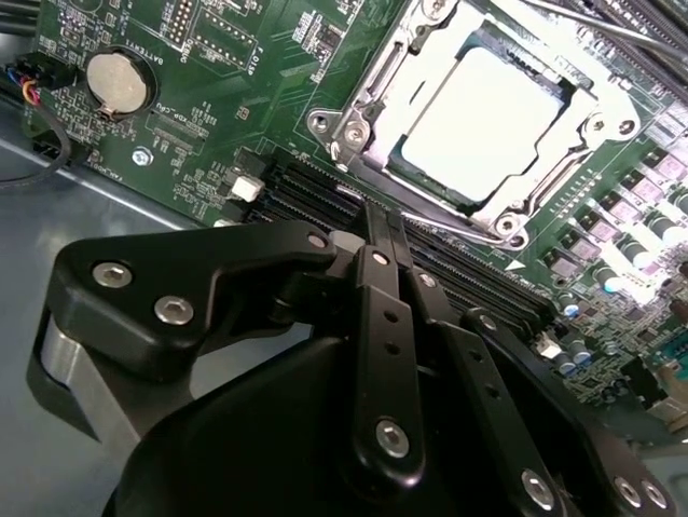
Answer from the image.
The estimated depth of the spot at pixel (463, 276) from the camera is 187 mm.
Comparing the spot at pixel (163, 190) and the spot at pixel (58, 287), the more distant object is the spot at pixel (163, 190).
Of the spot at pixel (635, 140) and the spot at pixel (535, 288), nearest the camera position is the spot at pixel (635, 140).
